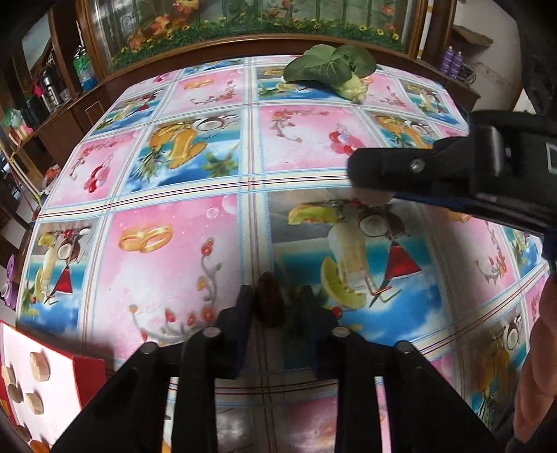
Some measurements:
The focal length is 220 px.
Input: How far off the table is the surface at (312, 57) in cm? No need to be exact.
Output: 5 centimeters
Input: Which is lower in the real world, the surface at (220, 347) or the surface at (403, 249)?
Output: The surface at (403, 249)
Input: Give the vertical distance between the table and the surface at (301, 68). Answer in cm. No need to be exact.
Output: 3 centimeters
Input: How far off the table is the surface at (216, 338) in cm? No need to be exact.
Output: 5 centimeters
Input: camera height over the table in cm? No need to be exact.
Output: 13 centimeters
